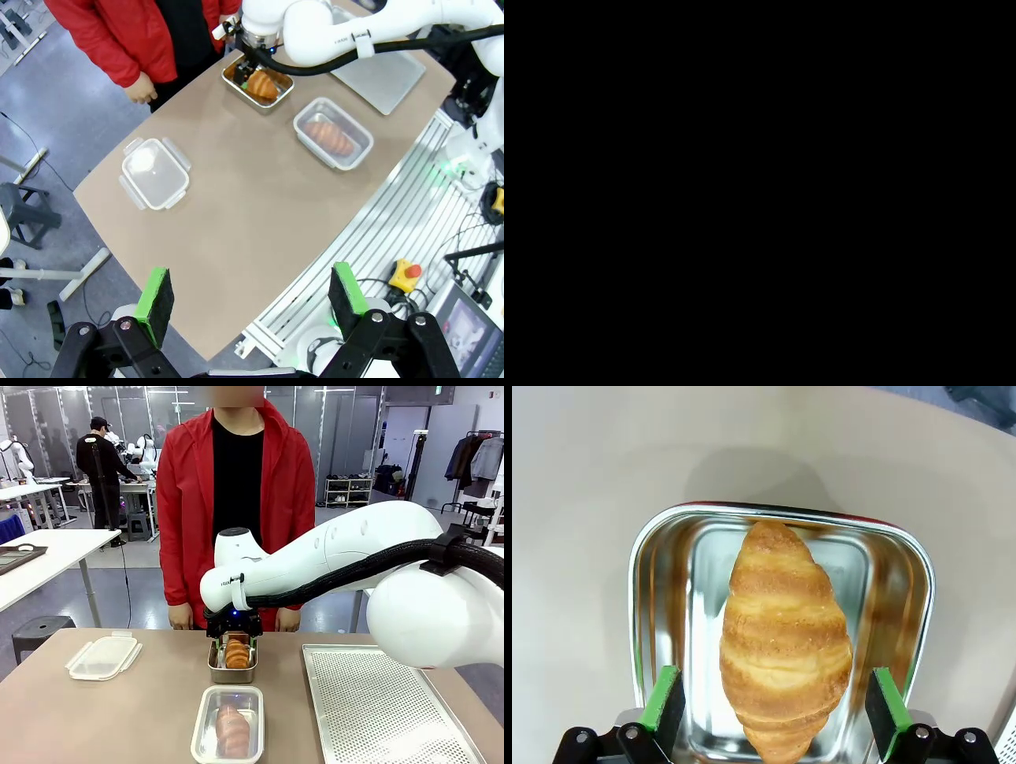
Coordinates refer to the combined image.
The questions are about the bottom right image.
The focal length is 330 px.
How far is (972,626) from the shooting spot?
185mm

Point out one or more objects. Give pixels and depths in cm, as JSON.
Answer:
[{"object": "croissant", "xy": [781, 643], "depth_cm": 13.8}, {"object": "metal tray", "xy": [658, 624], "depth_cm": 15.9}]

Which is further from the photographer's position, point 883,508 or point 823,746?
point 823,746

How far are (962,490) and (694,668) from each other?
195 mm

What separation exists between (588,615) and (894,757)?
0.194 metres

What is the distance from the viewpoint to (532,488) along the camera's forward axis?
17.5 cm

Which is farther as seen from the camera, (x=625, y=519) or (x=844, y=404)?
(x=625, y=519)

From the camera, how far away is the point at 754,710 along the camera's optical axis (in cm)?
14.9

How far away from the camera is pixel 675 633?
180 mm

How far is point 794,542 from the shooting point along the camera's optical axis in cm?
14.4

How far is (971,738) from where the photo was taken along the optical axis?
0.075 m

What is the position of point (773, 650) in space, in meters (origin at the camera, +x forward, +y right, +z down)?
(0.138, 0.004, 0.032)

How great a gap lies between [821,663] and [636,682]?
8.7cm

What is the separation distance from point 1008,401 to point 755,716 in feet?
3.985

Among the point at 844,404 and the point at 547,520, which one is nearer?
the point at 844,404

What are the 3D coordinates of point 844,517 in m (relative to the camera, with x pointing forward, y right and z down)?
(0.121, 0.030, -0.022)

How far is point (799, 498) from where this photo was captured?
17.2 cm

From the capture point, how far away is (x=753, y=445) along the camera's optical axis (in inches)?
6.54
